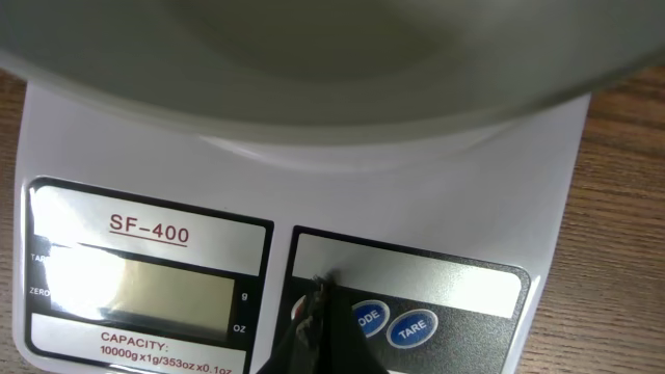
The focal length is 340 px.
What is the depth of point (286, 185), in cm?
9.3
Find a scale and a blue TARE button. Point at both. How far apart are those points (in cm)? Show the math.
Scale: pixel (311, 178), depth ≈ 9.3 cm
Blue TARE button: pixel (414, 329), depth ≈ 9.9 cm
Gap across the image ≈ 5.4 cm
Depth gap = 9.9 - 9.3 = 0.6 cm
Straight-line distance = sqrt(gap across the image^2 + depth gap^2) = sqrt(5.4^2 + 0.6^2) = 5.4 cm
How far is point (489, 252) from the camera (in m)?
0.096
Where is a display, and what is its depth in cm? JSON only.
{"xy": [140, 291], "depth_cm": 9.9}
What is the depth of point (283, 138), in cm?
8.7
